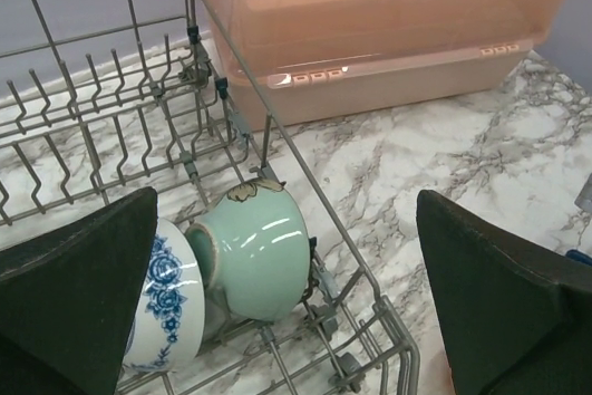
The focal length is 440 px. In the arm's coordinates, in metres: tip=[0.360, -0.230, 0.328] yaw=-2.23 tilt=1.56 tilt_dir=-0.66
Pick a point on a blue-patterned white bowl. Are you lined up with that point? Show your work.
Blue-patterned white bowl: at (174, 300)
Spot straight below the gripper: (252, 383)
Offset right in the image ~ -0.061 m
Offset up in the image ~ 0.026 m
Image right, in the arm's axes = (cos(yaw), sin(yaw)) = (cos(-2.23), sin(-2.23)) = (-0.612, -0.790)
Image up, in the arm's axes = (-sin(yaw), cos(yaw)) = (0.790, -0.612)
Move = offset right * image right + offset up * image up = -0.061 * (-0.612, -0.790) + 0.026 * (0.790, -0.612) = (0.058, 0.032) m
Goal = tip + move = (0.360, -0.230) + (0.058, 0.032) = (0.418, -0.198) m
Distance to move = sqrt(0.058**2 + 0.032**2) = 0.066 m
Lined up (within 0.02 m)? 0.066 >= 0.02, so no
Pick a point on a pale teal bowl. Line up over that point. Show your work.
Pale teal bowl: at (252, 252)
Spot straight below the gripper: (252, 383)
Offset right in the image ~ -0.010 m
Offset up in the image ~ 0.063 m
Image right, in the arm's axes = (cos(yaw), sin(yaw)) = (cos(-2.23), sin(-2.23)) = (-0.612, -0.790)
Image up, in the arm's axes = (-sin(yaw), cos(yaw)) = (0.790, -0.612)
Move = offset right * image right + offset up * image up = -0.010 * (-0.612, -0.790) + 0.063 * (0.790, -0.612) = (0.056, -0.031) m
Goal = tip + move = (0.360, -0.230) + (0.056, -0.031) = (0.416, -0.261) m
Distance to move = sqrt(0.056**2 + (-0.031)**2) = 0.064 m
Lined up before the move (within 0.02 m)? 0.064 >= 0.02, so no
